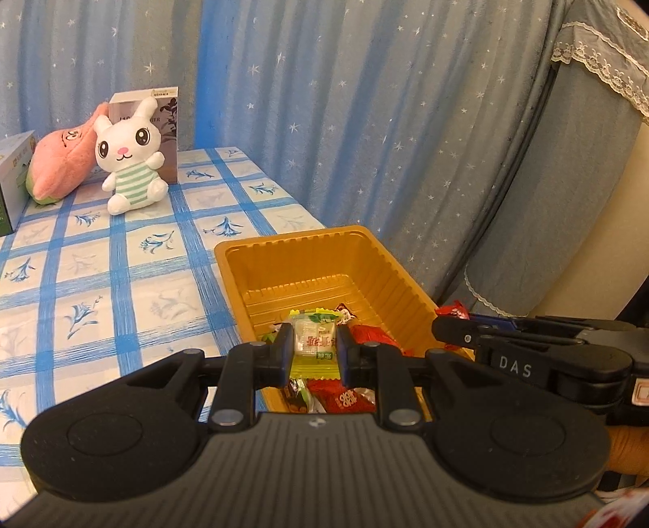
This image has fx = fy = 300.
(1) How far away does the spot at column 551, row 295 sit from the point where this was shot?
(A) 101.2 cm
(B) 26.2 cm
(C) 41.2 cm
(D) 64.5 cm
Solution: A
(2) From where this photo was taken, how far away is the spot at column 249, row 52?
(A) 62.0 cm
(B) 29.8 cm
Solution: A
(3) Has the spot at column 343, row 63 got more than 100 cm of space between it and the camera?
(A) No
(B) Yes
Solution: A
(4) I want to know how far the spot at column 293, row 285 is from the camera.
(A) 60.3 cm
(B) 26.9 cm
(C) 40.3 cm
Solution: C
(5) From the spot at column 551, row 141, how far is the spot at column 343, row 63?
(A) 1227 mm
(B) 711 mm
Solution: B
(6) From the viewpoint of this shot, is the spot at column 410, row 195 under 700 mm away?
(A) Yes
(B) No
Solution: B
